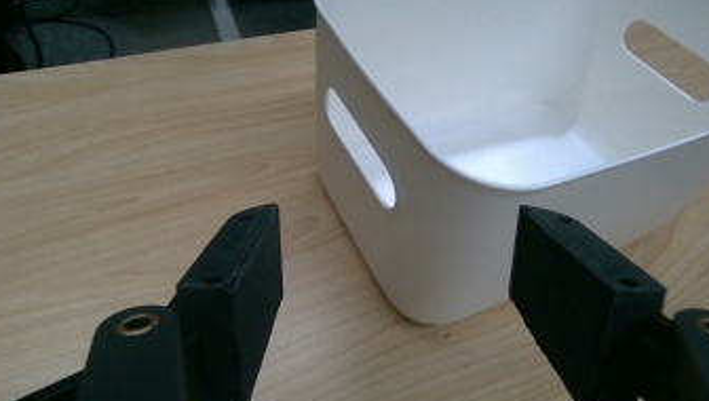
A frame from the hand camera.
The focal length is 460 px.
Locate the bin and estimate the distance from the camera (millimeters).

(x=456, y=245), 209 mm

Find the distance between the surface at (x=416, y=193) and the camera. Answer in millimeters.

202 mm.

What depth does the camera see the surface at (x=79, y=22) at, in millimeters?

1473 mm.

